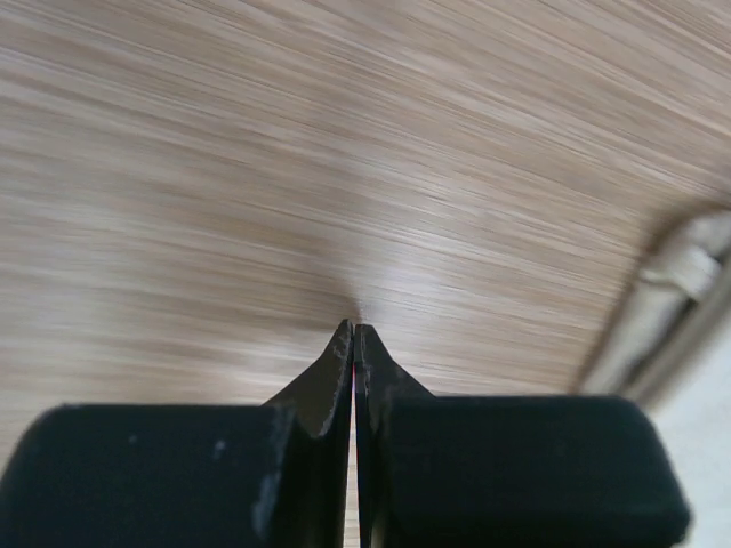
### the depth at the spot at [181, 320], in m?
0.140 m.

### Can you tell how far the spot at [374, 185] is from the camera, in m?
0.138 m.

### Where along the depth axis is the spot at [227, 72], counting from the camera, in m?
0.116 m.

